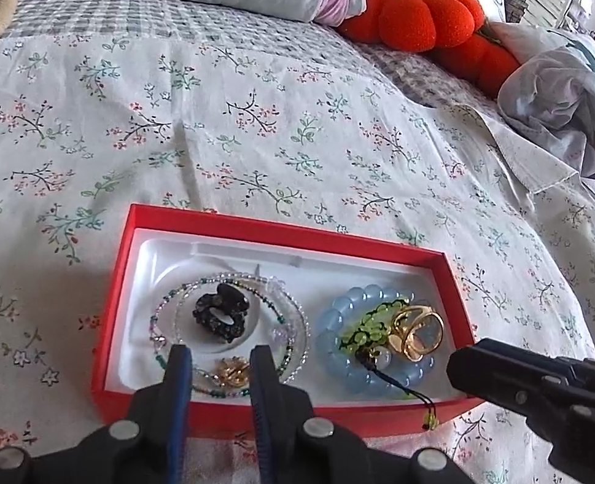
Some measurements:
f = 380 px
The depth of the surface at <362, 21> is 0.670 m.
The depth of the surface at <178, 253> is 0.173 m.
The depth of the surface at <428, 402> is 0.144 m.
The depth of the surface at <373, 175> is 0.375 m.
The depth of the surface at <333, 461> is 0.067 m.
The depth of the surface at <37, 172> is 0.235 m.
